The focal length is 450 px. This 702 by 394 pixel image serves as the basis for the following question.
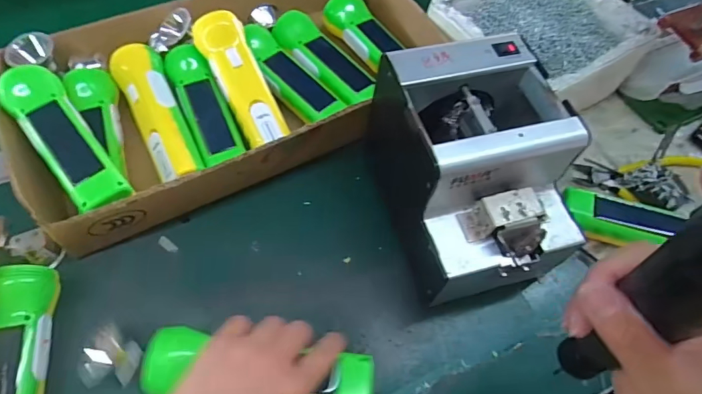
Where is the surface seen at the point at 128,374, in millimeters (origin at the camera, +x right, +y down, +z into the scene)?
(-174, 138, 352)

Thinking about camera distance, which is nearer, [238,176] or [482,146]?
[482,146]

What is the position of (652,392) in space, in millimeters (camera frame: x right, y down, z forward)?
(142, 92, 221)

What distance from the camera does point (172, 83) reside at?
1.524 feet

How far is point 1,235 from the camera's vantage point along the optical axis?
38.4cm

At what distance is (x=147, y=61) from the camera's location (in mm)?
447

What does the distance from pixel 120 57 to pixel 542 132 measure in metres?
0.405

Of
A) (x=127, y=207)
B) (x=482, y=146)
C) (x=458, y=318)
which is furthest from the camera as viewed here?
(x=458, y=318)

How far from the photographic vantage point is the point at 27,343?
0.336 m

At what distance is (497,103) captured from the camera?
412 millimetres

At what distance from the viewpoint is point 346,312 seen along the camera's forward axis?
15.93 inches

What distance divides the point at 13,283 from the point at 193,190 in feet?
0.503

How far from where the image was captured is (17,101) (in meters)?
0.387

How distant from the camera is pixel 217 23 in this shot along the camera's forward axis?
44.4cm

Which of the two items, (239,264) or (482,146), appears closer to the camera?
(482,146)

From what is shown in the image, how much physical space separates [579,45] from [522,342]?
303mm

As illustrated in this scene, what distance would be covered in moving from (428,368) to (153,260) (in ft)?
0.858

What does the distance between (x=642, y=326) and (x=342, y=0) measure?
0.452 meters

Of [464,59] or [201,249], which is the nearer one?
[464,59]

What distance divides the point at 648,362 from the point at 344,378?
0.194m

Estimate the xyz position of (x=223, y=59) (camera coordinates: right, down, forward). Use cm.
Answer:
(-12.7, -13.7, 44.2)

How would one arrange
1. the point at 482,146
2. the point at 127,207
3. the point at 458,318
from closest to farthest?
the point at 482,146, the point at 127,207, the point at 458,318

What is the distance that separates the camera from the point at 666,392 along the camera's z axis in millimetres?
217
